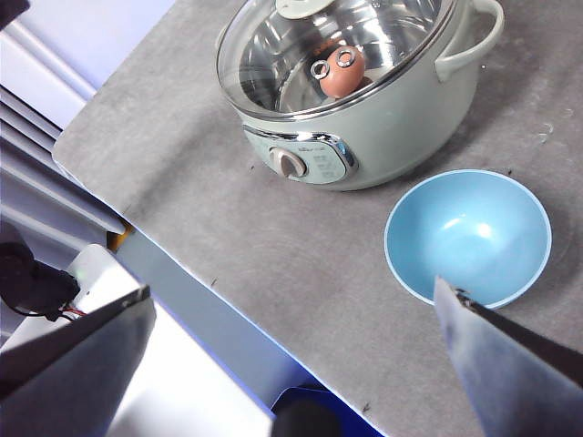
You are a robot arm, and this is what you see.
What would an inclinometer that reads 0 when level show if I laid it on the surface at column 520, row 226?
61°
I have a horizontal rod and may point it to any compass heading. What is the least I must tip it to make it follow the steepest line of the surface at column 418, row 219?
64°
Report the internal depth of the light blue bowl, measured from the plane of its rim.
48 mm
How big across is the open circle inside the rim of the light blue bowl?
108 mm
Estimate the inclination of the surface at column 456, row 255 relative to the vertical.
88°
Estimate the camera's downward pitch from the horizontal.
51°
